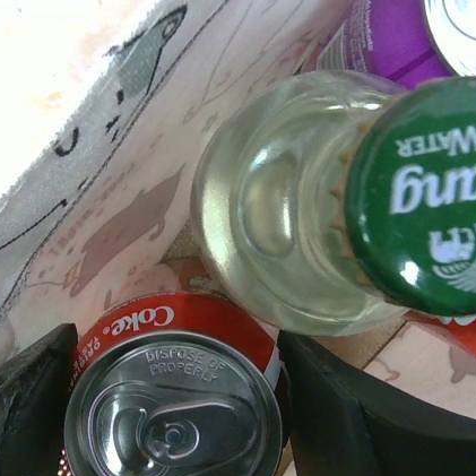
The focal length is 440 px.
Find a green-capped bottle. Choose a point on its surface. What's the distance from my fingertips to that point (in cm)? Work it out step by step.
Where the fingertips would meet: pixel (182, 335), depth ≈ 14.9 cm
Green-capped bottle: pixel (357, 200), depth ≈ 4.7 cm
Forward = object depth − fingertip depth = 4.7 − 14.9 = -10.2 cm
Right of the fingertips ≈ 2.1 cm
Down from the fingertips ≈ -2.8 cm
Straight-line distance = √(forward² + right² + down²) = √((-10.2)² + 2.1² + (-2.8)²) = 10.8 cm
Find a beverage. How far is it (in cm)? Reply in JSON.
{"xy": [174, 434], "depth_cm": 10.4}
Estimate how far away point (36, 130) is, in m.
0.212
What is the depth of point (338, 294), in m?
0.084
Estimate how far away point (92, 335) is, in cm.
11.7
